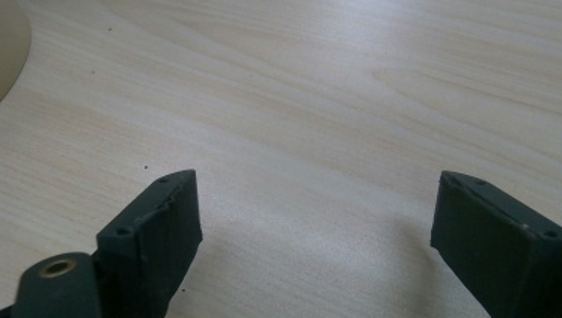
distance from camera to pixel x=171, y=208:
7.4 centimeters
pixel x=440, y=86 z-depth:
14.2 centimeters
true distance pixel x=171, y=208 to pixel x=434, y=223:
6.9 centimeters
pixel x=207, y=33 → pixel x=440, y=86 length:
11.1 centimeters
pixel x=434, y=223 observed depth:
8.8 centimeters
nearest to cam (pixel x=267, y=154|pixel x=207, y=33):
Pixel x=267, y=154
